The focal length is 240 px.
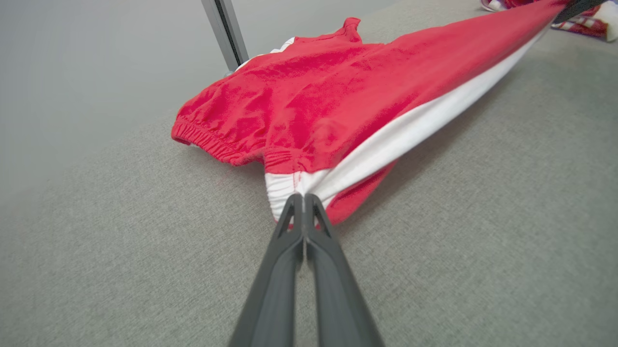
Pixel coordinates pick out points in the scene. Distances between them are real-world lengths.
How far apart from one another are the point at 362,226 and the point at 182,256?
126 millimetres

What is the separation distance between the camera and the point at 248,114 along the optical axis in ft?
0.705

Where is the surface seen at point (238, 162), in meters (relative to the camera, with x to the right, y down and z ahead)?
(-0.056, -0.018, 0.192)

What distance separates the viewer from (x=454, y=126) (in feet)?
0.657

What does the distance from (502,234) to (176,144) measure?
29.4cm

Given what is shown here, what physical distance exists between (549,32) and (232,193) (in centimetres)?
42.4

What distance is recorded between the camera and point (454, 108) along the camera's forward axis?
6.76 inches

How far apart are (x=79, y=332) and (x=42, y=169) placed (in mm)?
602

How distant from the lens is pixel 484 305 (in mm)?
128

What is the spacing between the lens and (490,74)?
0.617ft

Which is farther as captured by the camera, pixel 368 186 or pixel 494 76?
pixel 494 76

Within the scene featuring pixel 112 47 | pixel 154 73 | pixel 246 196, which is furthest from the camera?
pixel 154 73

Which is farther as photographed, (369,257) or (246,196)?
(246,196)

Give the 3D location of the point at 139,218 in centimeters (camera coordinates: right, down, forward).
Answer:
(-13.9, 2.9, 19.4)

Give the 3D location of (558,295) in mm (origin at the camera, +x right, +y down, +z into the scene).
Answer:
(142, 63, 127)

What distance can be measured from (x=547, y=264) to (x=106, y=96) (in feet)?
2.445

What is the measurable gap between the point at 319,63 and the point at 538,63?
0.761ft

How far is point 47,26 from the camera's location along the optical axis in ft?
1.305

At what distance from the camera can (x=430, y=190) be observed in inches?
6.67

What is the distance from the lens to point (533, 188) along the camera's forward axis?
163mm

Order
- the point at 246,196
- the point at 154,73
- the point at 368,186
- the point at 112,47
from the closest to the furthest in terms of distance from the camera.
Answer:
the point at 368,186, the point at 246,196, the point at 112,47, the point at 154,73

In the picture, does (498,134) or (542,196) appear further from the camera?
(498,134)

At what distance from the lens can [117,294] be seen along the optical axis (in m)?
0.157
